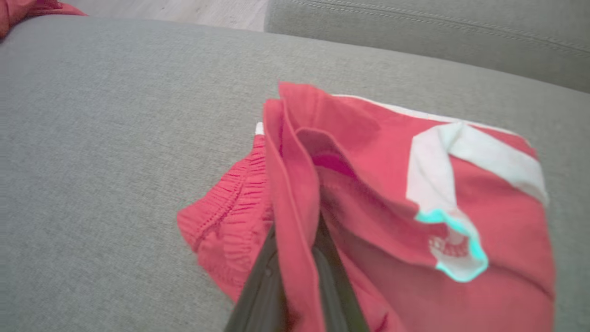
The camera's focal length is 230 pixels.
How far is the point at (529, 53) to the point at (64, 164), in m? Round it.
0.50
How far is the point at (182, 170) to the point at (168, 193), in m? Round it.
0.02
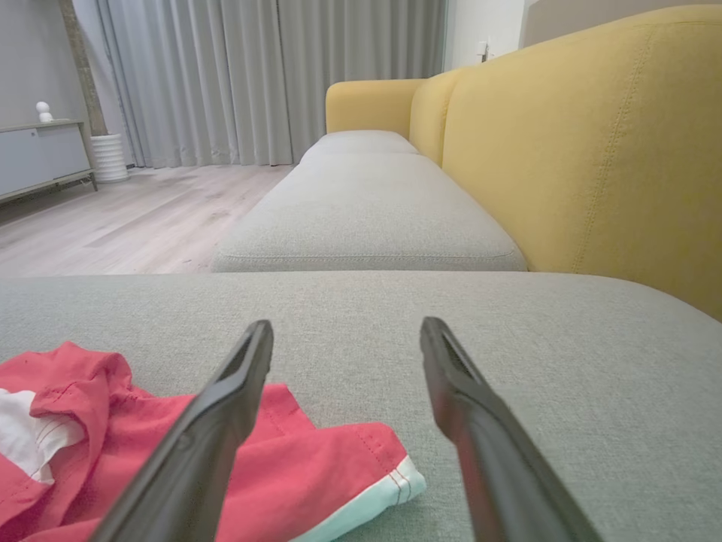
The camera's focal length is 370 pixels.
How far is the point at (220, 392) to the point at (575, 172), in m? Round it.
0.63
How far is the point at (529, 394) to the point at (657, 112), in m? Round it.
0.45
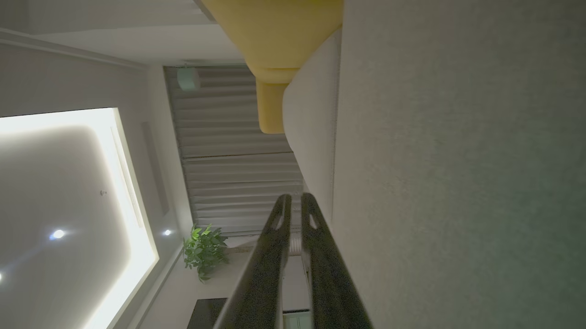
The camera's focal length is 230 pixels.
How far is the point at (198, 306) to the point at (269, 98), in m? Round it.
2.75
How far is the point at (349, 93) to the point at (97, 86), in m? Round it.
3.15
